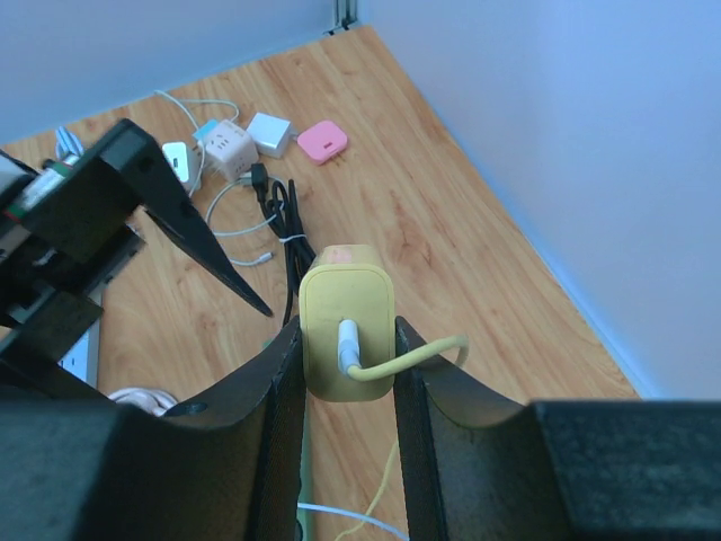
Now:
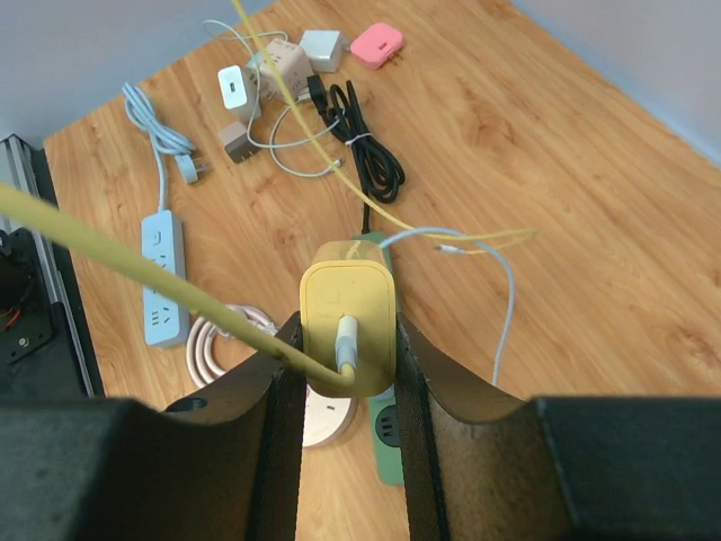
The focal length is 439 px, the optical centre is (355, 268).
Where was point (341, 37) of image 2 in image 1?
[290, 127]
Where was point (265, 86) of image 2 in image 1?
[209, 163]
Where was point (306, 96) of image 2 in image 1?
[248, 179]
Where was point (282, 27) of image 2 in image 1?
[234, 99]
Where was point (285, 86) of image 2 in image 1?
[229, 169]
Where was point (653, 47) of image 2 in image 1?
[550, 213]
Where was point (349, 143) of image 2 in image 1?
[283, 241]
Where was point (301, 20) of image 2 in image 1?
[254, 96]
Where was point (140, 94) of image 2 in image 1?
[74, 141]
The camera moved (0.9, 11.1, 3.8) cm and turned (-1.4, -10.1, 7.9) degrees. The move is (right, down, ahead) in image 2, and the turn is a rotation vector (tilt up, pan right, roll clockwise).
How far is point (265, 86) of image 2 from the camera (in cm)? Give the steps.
In image 1: (209, 163)
Lens distortion: small
Without the rotation = (209, 163) rotated by (1.4, 10.1, -7.9) degrees = (277, 172)
Parallax in y = 172 - 86 = 86 px
Pixels from centre = 172 - 268 = -96 px
Depth = (focal length * move down - pixels from centre * move ahead) / parallax = (439 * 11.1 - (-96) * 3.8) / 86 = (4872.9 - (-364.8)) / 86 = 5237.7 / 86 = 60.9 cm
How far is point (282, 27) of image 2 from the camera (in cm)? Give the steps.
In image 1: (234, 99)
Lens distortion: small
Without the rotation = (234, 99) rotated by (1.4, 10.1, -7.9) degrees = (291, 106)
Parallax in y = 106 - 27 = 79 px
Pixels from centre = 106 - 268 = -162 px
Depth = (focal length * move down - pixels from centre * move ahead) / parallax = (439 * 11.1 - (-162) * 3.8) / 79 = (4872.9 - (-615.6)) / 79 = 5488.5 / 79 = 69.5 cm
